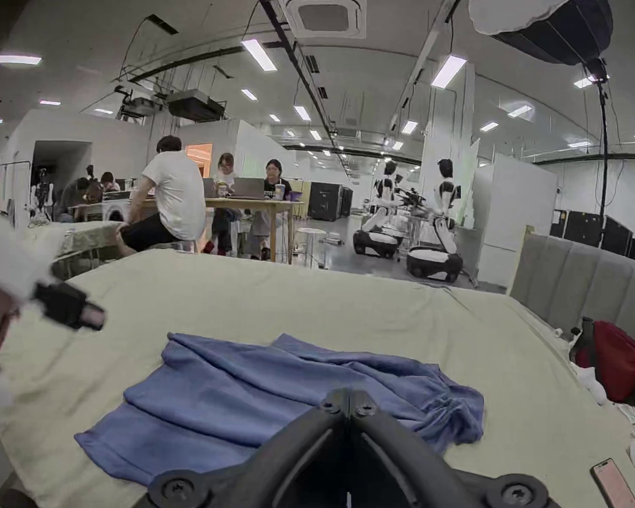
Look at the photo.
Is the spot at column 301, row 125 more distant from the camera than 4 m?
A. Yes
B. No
A. Yes
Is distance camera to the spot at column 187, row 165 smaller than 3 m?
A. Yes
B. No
A. Yes
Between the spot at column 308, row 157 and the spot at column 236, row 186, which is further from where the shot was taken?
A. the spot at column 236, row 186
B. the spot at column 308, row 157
B. the spot at column 308, row 157
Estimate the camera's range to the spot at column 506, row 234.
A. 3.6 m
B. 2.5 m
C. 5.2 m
B. 2.5 m
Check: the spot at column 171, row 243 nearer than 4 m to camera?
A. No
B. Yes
B. Yes
